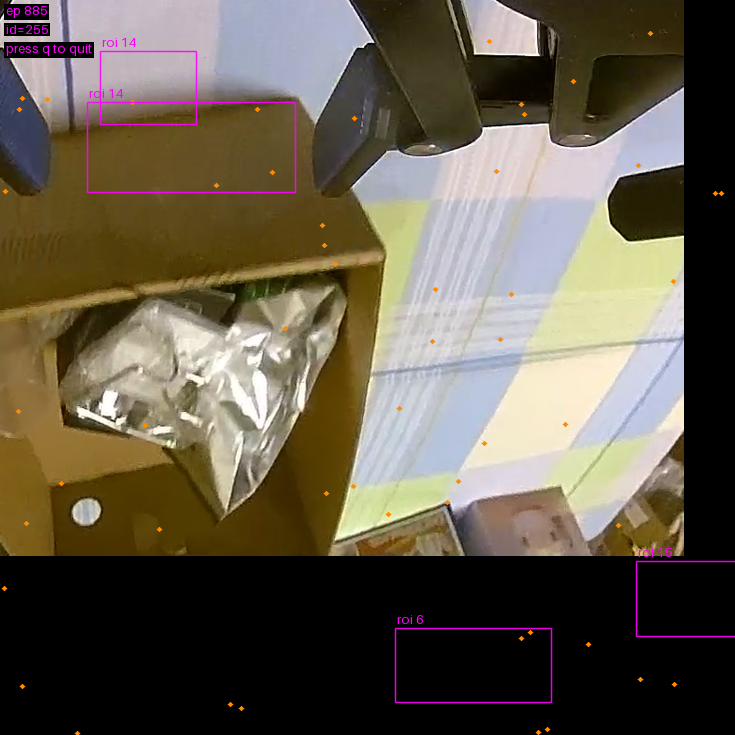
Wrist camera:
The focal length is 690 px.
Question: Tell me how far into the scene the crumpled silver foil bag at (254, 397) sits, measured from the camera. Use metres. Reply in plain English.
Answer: The depth at the crumpled silver foil bag at (254, 397) is 0.397 m.

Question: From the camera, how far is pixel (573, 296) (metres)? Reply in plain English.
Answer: The distance between the lens and pixel (573, 296) is 0.589 m.

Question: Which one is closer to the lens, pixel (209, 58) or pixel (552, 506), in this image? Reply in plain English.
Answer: In the comparison between pixel (209, 58) and pixel (552, 506), the closer to the camera is pixel (209, 58).

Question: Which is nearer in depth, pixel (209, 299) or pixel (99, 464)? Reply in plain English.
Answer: Looking at pixel (209, 299) and pixel (99, 464), what sits nearer the lens is pixel (209, 299).

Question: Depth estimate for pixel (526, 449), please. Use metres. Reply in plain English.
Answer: The range from the camera to pixel (526, 449) is 0.751 m.

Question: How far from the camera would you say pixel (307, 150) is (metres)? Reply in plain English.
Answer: The range from the camera to pixel (307, 150) is 0.339 m.

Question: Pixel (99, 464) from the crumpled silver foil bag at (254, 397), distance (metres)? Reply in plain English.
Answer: Going straight from pixel (99, 464) to the crumpled silver foil bag at (254, 397) covers 0.230 m.

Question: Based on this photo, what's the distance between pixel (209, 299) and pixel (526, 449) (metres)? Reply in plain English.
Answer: Straight-line distance, pixel (209, 299) to pixel (526, 449): 0.519 m.

